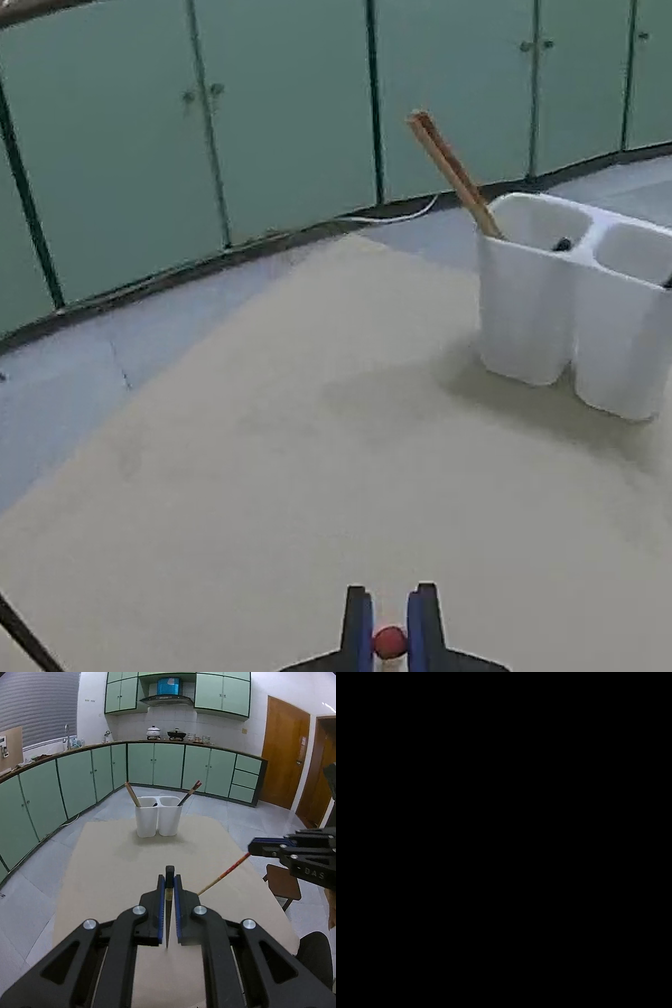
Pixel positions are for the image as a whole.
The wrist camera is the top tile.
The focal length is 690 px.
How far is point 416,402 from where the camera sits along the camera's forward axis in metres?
0.495

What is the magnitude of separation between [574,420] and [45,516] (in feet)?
1.235

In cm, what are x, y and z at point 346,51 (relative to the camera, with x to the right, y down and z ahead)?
(1.6, -69.8, 157.9)

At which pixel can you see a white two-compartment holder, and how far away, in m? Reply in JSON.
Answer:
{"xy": [546, 328], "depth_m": 0.458}

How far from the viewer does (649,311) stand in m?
0.394

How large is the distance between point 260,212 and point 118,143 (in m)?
0.412

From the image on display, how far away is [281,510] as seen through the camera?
423mm

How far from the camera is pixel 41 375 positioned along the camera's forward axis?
145.8 centimetres

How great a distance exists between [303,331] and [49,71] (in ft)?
3.543

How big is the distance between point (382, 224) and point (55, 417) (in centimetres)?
100.0

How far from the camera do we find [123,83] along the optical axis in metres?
1.386

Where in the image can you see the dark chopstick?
[30,642]

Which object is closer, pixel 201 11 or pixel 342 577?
pixel 342 577

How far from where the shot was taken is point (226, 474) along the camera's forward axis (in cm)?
45.3

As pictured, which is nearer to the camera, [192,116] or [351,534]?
[351,534]

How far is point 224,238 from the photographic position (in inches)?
66.82

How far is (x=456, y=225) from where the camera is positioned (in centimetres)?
184.3

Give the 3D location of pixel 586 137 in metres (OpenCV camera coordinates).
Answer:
(0.780, -0.653, 2.033)

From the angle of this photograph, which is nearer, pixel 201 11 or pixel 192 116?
pixel 201 11
